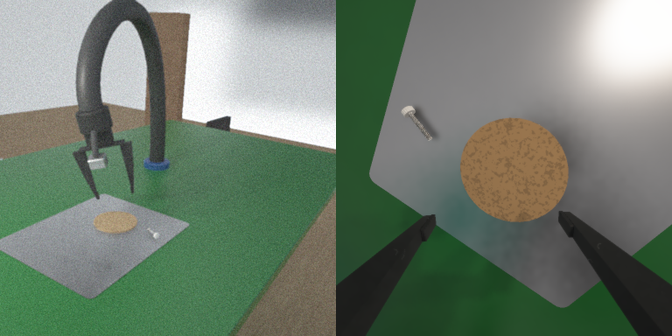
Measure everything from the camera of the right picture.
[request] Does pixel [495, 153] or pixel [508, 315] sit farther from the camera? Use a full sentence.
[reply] In terms of distance to the camera, between pixel [495, 153] and pixel [508, 315] the larger belongs to pixel [508, 315].
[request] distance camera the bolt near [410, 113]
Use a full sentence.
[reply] In this image, the depth of the bolt near [410, 113] is roughly 16.4 centimetres.
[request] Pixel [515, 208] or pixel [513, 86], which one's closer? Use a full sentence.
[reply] In the depth comparison of pixel [513, 86] and pixel [515, 208], the closer one is pixel [513, 86].
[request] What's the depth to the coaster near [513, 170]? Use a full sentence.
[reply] The z-distance from the camera to the coaster near [513, 170] is 16.2 centimetres.
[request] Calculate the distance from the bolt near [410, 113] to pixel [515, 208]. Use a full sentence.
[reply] The straight-line distance between the bolt near [410, 113] and pixel [515, 208] is 13.8 centimetres.
